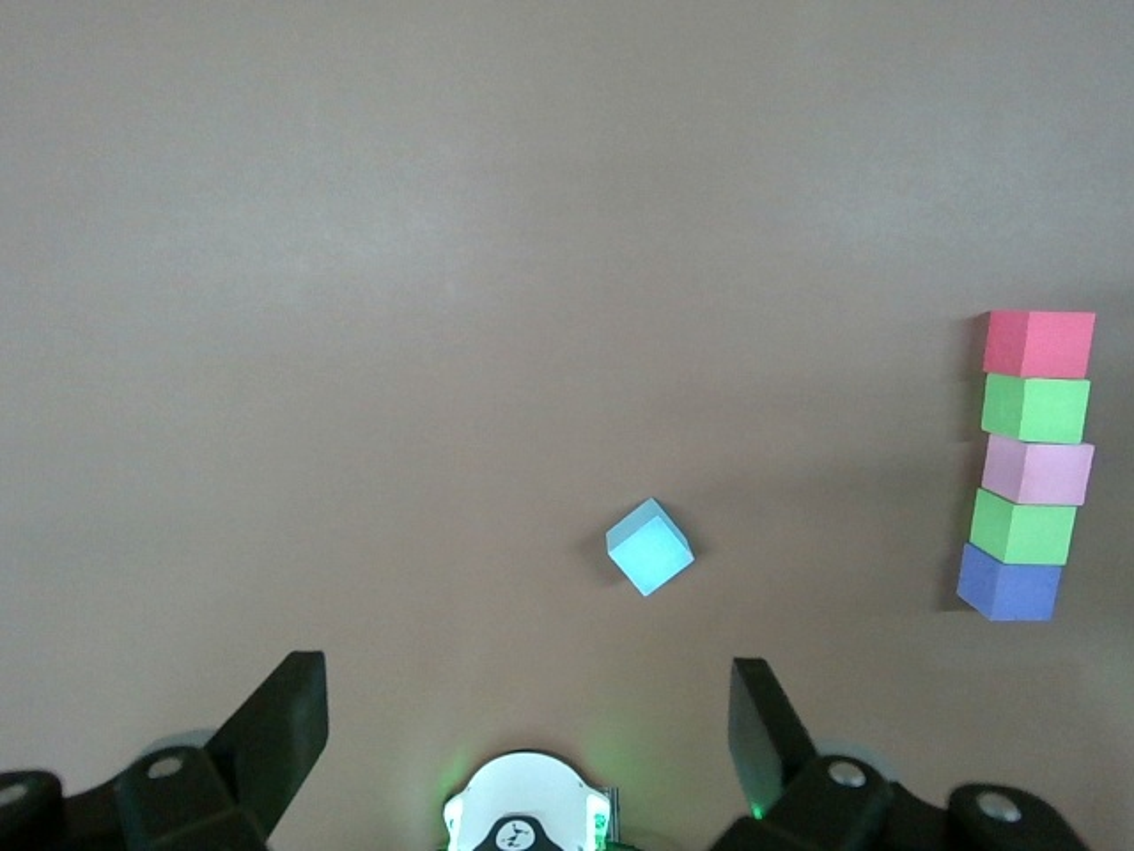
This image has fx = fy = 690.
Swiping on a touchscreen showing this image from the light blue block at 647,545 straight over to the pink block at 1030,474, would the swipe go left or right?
Right
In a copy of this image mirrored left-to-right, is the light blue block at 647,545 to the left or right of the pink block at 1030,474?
Right
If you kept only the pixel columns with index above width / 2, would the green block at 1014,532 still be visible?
Yes
